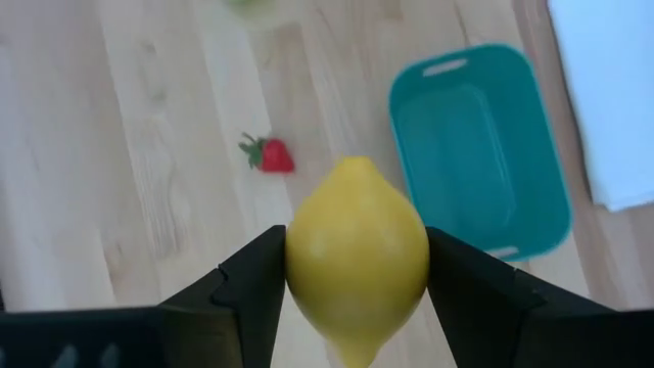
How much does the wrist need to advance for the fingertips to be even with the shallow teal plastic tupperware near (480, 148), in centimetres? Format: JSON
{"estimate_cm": 18.4}
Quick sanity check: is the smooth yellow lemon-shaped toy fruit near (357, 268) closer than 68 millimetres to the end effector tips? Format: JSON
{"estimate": true}
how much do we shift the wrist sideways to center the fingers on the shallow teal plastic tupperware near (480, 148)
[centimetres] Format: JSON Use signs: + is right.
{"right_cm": 12.0}
